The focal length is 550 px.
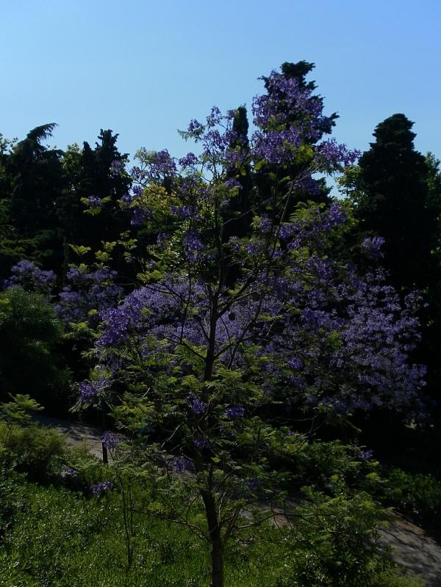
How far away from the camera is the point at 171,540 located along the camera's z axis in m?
6.59

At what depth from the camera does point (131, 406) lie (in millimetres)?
4844

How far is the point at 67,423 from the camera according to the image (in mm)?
14094

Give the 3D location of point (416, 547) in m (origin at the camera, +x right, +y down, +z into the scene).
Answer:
(3.13, 4.07, 8.79)

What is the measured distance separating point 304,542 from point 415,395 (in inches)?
312

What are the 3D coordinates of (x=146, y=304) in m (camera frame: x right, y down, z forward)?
(-1.16, 0.18, 8.62)

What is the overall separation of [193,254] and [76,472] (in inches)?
181

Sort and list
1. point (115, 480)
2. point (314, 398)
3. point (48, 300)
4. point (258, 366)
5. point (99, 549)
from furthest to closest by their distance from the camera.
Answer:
1. point (48, 300)
2. point (314, 398)
3. point (115, 480)
4. point (99, 549)
5. point (258, 366)

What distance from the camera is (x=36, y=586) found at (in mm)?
4742

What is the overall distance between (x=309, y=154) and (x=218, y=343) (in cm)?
274

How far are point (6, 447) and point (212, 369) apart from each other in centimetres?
463

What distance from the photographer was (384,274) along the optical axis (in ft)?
42.4

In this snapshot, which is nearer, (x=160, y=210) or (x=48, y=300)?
(x=160, y=210)

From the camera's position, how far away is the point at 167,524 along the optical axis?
720cm

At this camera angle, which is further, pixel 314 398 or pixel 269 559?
pixel 314 398

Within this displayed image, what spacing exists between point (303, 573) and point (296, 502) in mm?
3823

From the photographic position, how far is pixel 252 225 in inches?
211

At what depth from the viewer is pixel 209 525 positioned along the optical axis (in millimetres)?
4746

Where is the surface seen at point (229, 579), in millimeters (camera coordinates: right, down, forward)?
(96, 2984, 5738)

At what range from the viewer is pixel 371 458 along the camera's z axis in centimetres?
1273

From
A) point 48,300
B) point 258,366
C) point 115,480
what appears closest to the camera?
point 258,366

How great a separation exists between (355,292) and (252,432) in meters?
8.04

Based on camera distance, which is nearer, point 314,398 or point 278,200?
point 278,200
